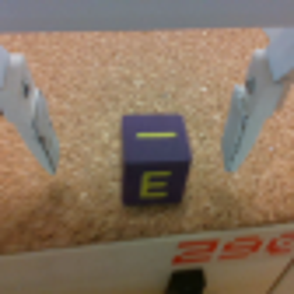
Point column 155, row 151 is 3.6 centimeters above the table.
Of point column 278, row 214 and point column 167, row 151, point column 278, row 214 is lower.
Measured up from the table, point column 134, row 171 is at 2.9 centimeters.
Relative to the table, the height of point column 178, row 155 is 3.6 centimeters.
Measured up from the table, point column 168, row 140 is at 3.6 centimeters.
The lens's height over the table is 17.0 centimeters.
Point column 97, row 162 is 0.0 centimeters above the table.
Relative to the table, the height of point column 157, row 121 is 3.7 centimeters.
